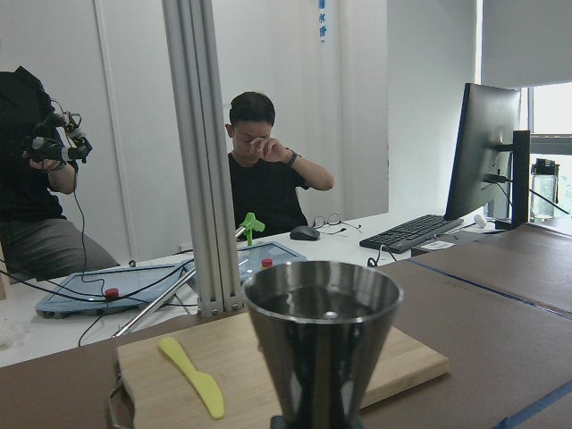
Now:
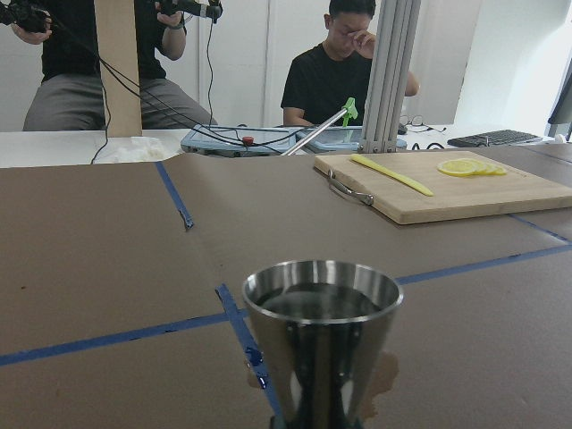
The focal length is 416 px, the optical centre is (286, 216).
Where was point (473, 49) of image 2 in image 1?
[390, 133]
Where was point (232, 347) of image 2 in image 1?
out of view
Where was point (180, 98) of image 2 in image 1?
[68, 239]
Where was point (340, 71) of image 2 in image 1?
[252, 178]
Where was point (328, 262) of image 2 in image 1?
out of view
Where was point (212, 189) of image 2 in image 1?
out of view
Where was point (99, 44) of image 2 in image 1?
out of view
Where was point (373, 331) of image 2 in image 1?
on the gripper
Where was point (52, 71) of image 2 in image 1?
out of view
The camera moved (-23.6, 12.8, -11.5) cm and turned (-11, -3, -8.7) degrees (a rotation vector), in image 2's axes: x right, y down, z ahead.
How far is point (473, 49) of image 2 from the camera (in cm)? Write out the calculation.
Same point in image 1: (390, 133)
Lens distortion: small
Corrected for the turn = (390, 133) rotated by (11, 3, 8.7) degrees = (439, 64)
Shift in x = 439 − 473 = -34 px
Pixels from centre = 439 − 286 = 153 px
Depth = (focal length × move right − pixels from centre × move ahead) / shift = (416 × (-23.6) − 153 × (-11.5)) / (-34) = (-9817.6 − (-1759.5)) / (-34) = -8058.1 / (-34) = 237.0 cm
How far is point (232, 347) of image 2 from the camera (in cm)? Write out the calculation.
Same point in image 1: out of view, so can't triangulate
Depth ≈ 27.8 cm
